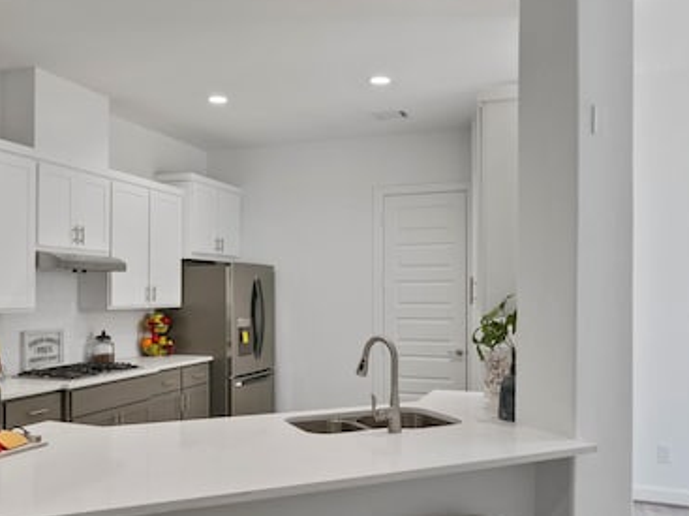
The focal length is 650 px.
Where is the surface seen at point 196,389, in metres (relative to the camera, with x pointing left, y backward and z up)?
(1.12, -4.92, -0.99)

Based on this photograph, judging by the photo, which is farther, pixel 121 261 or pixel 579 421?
pixel 121 261

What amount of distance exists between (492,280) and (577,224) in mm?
1409

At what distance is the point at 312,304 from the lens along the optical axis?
5.90 meters

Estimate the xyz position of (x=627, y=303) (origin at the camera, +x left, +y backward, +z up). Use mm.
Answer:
(-1015, -2378, -161)

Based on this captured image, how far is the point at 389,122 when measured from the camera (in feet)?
17.4

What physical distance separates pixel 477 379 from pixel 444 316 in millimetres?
931

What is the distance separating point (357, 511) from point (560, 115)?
153 centimetres

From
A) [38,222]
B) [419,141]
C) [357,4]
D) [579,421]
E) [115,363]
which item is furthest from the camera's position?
[419,141]

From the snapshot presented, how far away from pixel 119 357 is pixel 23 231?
5.05ft

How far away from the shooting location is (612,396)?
2334 mm

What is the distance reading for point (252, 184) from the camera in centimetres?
611

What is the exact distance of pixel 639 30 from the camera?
3460 millimetres

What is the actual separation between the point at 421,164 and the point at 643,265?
6.84 feet

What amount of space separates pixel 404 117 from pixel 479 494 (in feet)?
11.2

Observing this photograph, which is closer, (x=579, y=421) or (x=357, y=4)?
(x=579, y=421)

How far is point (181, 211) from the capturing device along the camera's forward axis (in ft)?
17.1

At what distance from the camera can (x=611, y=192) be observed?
7.70 feet

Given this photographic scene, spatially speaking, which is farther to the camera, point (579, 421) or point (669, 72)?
point (669, 72)

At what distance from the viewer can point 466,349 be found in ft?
17.4

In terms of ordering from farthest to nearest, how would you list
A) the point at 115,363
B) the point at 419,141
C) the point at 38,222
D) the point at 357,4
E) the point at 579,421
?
the point at 419,141
the point at 115,363
the point at 38,222
the point at 357,4
the point at 579,421

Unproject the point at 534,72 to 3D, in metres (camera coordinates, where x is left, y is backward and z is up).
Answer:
(-0.71, -2.47, 0.70)

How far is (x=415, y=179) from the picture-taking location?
5.64 metres
